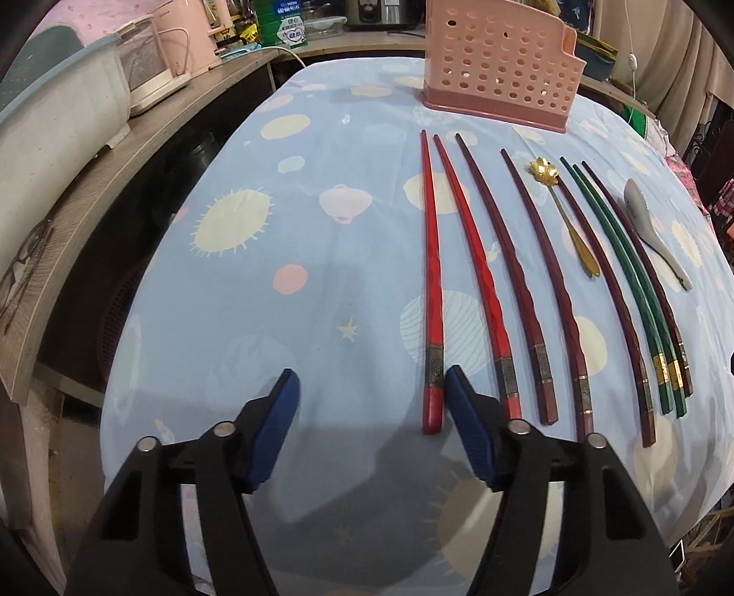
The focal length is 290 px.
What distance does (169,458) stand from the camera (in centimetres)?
6.1

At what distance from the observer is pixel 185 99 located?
0.948ft

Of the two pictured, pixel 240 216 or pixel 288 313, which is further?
pixel 240 216

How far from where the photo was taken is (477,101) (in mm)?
237

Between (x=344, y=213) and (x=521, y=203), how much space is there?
4.96 inches

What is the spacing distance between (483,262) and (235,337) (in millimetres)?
140

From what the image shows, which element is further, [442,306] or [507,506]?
[442,306]

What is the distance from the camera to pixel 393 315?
0.14 metres

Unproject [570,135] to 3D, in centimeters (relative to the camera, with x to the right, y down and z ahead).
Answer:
(24.6, -19.6, 23.8)

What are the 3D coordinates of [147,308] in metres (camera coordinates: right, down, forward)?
(-0.149, 0.007, 0.153)

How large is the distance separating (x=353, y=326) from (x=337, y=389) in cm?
3.1

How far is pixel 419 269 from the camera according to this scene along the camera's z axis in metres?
0.15

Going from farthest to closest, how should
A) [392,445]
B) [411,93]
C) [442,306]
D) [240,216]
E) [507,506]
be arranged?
1. [411,93]
2. [240,216]
3. [442,306]
4. [392,445]
5. [507,506]

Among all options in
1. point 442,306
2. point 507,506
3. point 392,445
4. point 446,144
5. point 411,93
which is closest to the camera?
point 507,506

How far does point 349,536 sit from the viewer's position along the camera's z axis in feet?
0.29

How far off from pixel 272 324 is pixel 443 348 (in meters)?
0.09

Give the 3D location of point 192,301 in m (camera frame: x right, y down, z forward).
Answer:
(-0.106, 0.003, 0.151)

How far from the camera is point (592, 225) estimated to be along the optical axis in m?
0.17

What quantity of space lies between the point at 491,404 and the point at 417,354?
0.158 feet

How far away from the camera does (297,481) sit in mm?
102

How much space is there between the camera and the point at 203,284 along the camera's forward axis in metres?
0.16

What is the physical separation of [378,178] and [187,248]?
147 millimetres

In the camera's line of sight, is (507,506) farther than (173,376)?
No
